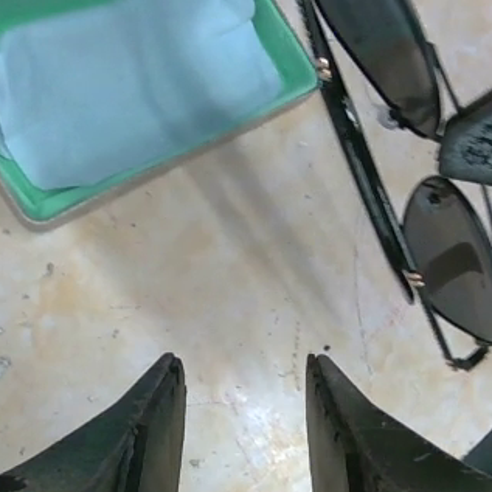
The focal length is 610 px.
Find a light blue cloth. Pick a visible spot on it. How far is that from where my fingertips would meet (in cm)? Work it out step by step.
Where the fingertips would meet: at (246, 371), depth ≈ 14.9 cm
Light blue cloth: at (104, 90), depth ≈ 26.4 cm
Ahead = object depth - fingertip depth = 26.4 - 14.9 = 11.5 cm
Right of the fingertips ≈ -6.1 cm
Down from the fingertips ≈ -10.7 cm
Straight-line distance = √(ahead² + right² + down²) = √(11.5² + (-6.1)² + (-10.7)²) = 16.9 cm
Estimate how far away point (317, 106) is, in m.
0.316
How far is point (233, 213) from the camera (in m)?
0.287
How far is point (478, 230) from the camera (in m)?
0.168
